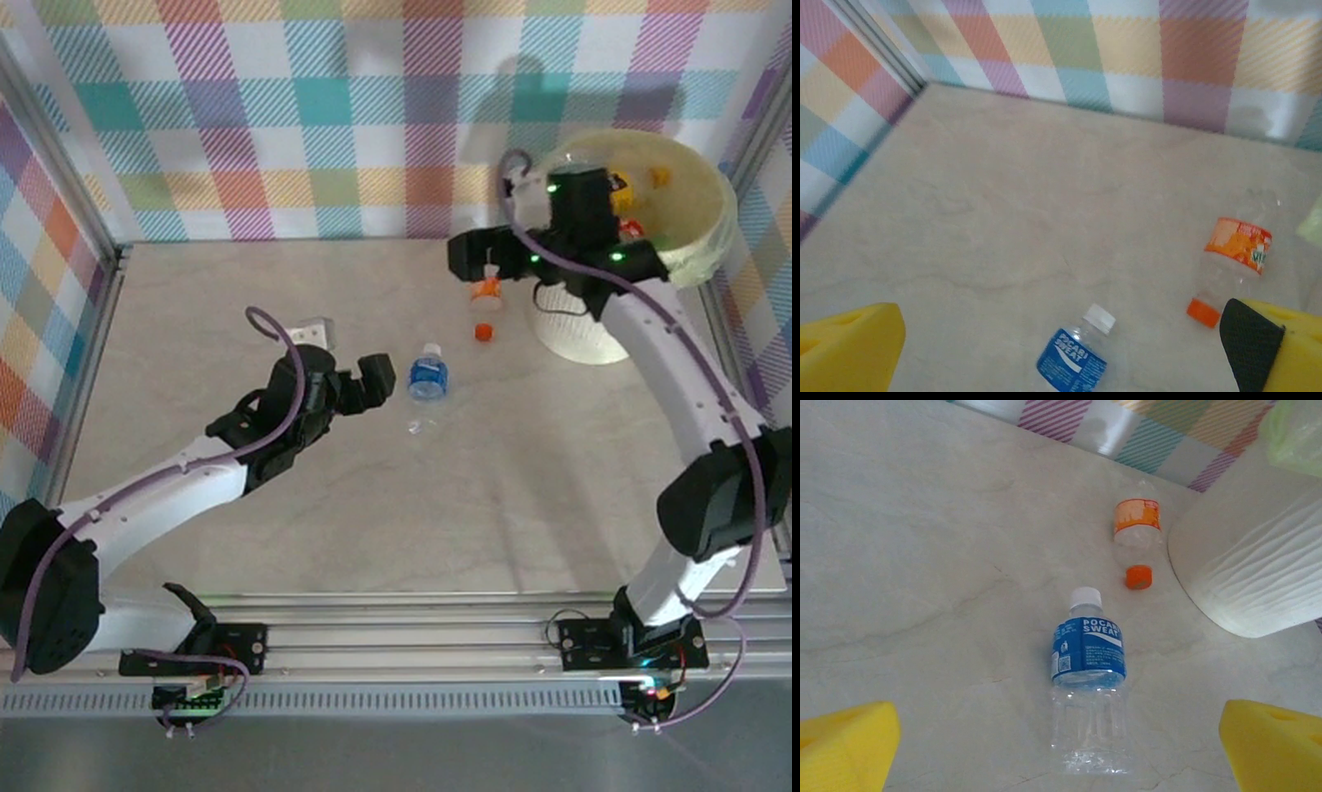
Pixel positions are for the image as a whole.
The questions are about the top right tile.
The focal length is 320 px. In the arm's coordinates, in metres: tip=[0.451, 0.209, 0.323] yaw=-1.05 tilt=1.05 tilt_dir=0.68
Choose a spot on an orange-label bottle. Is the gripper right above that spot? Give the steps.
Orange-label bottle: at (1232, 253)
Going straight down, the gripper lands at: (1138, 377)
Offset right in the image ≈ 0.112 m
Offset up in the image ≈ 0.103 m
Image right, in the arm's axes = (cos(yaw), sin(yaw)) = (cos(-1.05), sin(-1.05)) = (0.498, -0.867)
Image up, in the arm's axes = (-sin(yaw), cos(yaw)) = (0.867, 0.498)
Move = offset right × image right + offset up × image up = 0.112 × (0.498, -0.867) + 0.103 × (0.867, 0.498) = (0.145, -0.046) m
Goal = tip + move = (0.451, 0.209) + (0.145, -0.046) = (0.596, 0.163) m
Length of the move = √(0.145² + (-0.046)²) = 0.152 m
Lined up (within 0.02 m)? 0.152 ≥ 0.02, so no
